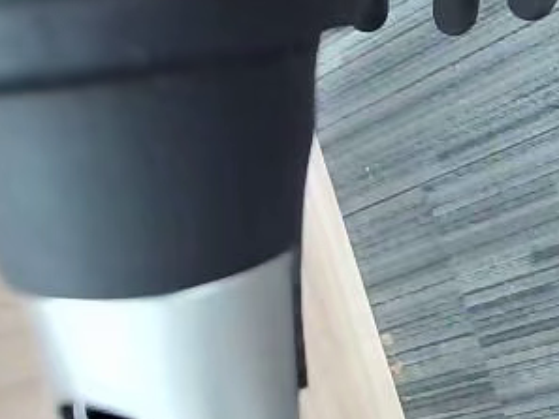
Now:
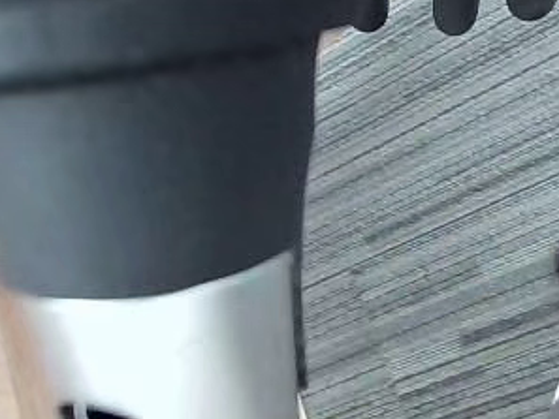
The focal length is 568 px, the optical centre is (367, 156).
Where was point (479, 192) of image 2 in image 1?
[558, 109]
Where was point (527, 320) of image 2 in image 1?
out of view
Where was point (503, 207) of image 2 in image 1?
out of view
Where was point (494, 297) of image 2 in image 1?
out of view
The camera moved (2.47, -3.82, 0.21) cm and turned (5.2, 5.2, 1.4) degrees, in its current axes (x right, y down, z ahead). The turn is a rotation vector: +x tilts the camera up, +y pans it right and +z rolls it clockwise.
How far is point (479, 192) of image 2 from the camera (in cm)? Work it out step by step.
In image 1: (558, 109)
Lens distortion: small
With the camera's turn undone = (558, 109) rotated by (-5.2, -5.2, -1.4) degrees = (501, 157)
Disparity in y = 157 - 192 = -35 px
Pixels from centre = 157 - 156 = 1 px
Depth = (focal length * move down - pixels from centre * move ahead) / disparity = (568 * (-3.82) - 1 * 0.21) / (-35) = (-2169.76 - 0.21) / (-35) = -2169.97 / (-35) = 62.0 cm
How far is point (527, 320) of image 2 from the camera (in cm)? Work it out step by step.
In image 1: out of view, so can't triangulate
Depth by eye ~ 58.8 cm
